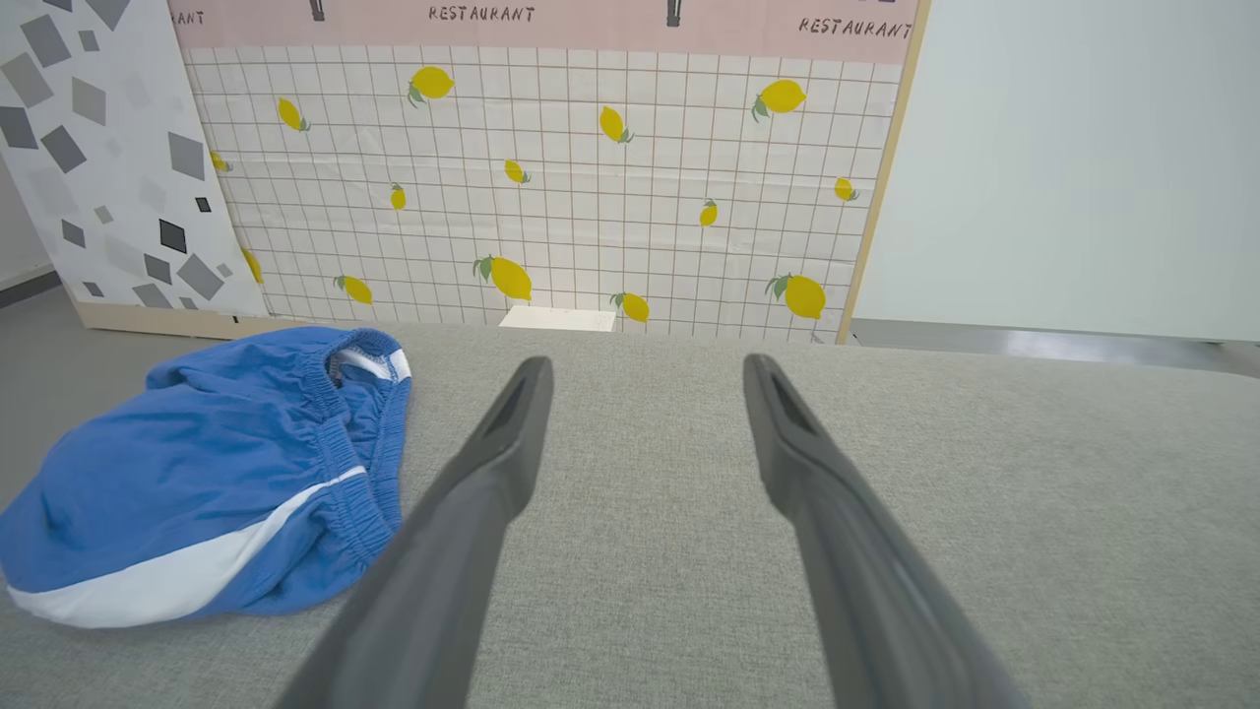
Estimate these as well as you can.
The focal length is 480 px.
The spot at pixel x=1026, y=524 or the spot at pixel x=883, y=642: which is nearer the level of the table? The spot at pixel x=1026, y=524.
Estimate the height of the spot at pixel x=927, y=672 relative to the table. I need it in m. 0.162 metres.
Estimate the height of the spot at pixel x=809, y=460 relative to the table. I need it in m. 0.161 metres.
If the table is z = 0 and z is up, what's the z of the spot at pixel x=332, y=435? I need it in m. 0.020 metres.
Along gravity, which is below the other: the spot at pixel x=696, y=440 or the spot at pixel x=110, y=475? The spot at pixel x=696, y=440.
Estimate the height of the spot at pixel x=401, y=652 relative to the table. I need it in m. 0.157 metres.
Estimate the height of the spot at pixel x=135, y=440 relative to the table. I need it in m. 0.055 metres.
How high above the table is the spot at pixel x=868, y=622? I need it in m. 0.160 metres.
